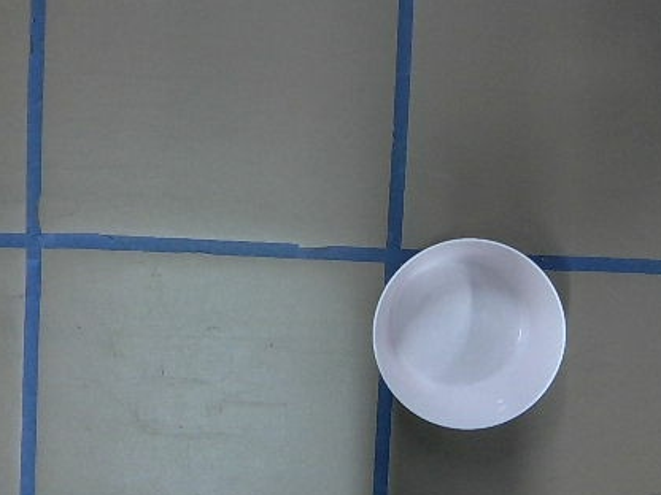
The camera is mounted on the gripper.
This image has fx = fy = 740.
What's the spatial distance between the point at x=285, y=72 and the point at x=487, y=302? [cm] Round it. Best guess: 21 centimeters.
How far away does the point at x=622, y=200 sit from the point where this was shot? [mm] Estimated at 493 millimeters.
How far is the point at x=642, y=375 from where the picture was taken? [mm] The point at x=642, y=375 sits about 499 millimeters away.
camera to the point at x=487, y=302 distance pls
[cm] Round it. The depth is 49 centimeters.
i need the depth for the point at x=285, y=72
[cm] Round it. I'd estimate 49 centimeters.
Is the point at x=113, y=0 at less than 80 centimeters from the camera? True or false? True
